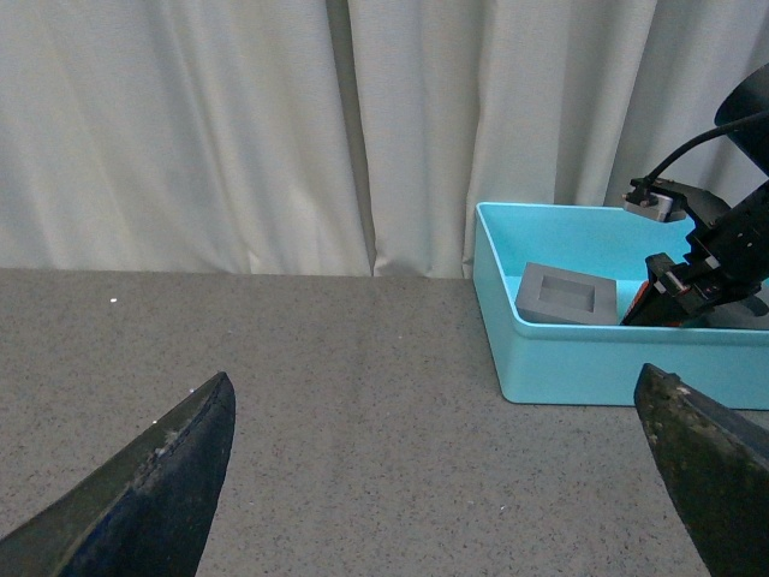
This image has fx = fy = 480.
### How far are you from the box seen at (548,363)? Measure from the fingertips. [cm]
34.3 centimetres

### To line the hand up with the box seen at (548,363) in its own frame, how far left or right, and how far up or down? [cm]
right 13.3 centimetres and down 19.2 centimetres

